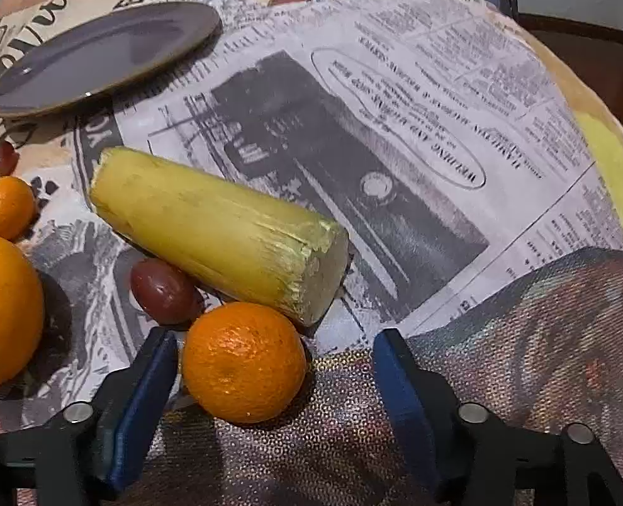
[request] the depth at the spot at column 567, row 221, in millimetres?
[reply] 146 mm
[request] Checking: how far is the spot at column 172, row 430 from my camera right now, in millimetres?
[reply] 113 mm
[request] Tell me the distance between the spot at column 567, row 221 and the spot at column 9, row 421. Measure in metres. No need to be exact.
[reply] 0.24 m
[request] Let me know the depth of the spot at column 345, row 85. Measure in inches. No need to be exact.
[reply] 8 in
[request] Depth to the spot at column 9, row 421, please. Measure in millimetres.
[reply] 103 mm
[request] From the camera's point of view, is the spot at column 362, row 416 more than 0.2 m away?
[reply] no
